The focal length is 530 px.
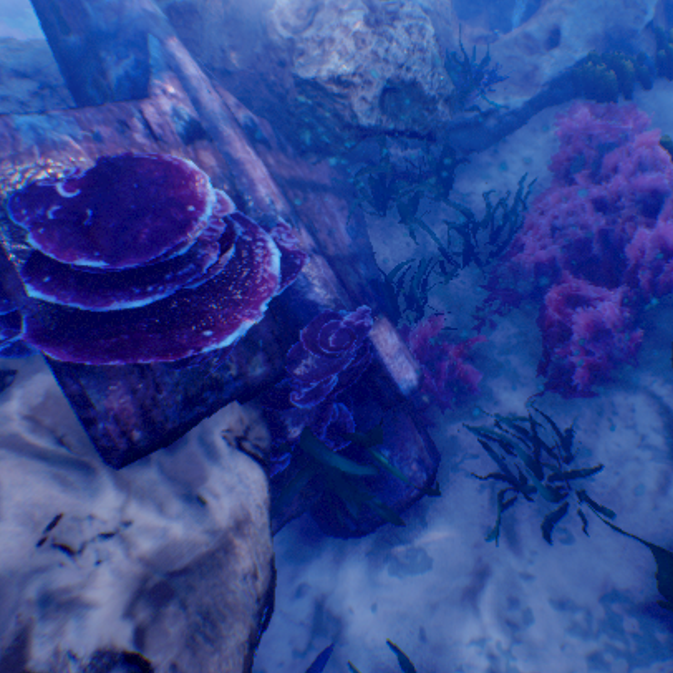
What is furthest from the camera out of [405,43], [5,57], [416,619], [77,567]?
[5,57]

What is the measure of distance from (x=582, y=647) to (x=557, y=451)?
5.43 feet

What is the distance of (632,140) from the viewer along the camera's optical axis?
6.13 m

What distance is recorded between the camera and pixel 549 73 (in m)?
7.33

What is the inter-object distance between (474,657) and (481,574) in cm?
62

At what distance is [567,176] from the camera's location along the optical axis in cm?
658

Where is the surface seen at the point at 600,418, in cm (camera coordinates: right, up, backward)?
(267, -82, -513)

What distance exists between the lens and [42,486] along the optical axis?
3384 mm

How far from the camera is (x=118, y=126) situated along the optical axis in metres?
4.65

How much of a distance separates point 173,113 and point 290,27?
181 cm

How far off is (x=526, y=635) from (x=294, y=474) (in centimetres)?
226

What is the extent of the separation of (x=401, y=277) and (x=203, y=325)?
4010mm

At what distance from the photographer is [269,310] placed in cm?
509

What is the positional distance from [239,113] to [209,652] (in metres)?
5.06

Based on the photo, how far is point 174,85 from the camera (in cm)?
535

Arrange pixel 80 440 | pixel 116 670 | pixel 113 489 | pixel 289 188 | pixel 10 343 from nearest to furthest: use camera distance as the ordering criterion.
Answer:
pixel 116 670
pixel 113 489
pixel 80 440
pixel 10 343
pixel 289 188

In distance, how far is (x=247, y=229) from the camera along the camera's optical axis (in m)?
4.49

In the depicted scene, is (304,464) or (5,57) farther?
(5,57)

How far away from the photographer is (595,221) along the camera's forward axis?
6.02 metres

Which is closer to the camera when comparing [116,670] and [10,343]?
[116,670]

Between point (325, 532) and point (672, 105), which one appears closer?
point (325, 532)

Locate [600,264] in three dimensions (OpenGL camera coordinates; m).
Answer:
(3.10, 0.84, -5.77)

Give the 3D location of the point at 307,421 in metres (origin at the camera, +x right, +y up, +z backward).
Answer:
(-0.23, -0.75, -5.00)
